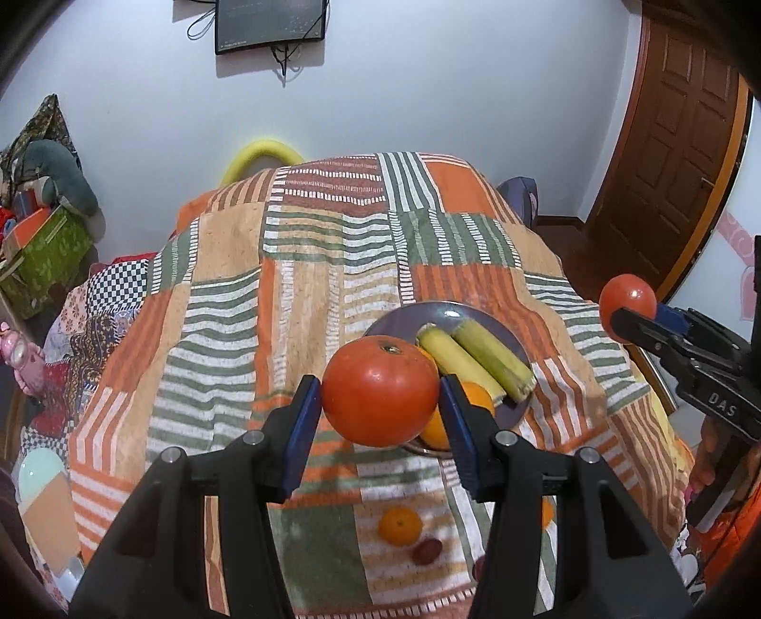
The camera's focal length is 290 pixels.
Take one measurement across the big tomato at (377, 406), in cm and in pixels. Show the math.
Actual size ≈ 4.7 cm
Opposite edges: (373, 447), (386, 335)
Size in pixels = √((386 − 373)² + (447 − 335)²) = 113 px
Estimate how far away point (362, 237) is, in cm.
43.6
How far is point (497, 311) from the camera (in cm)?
37.5
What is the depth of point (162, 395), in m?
0.23
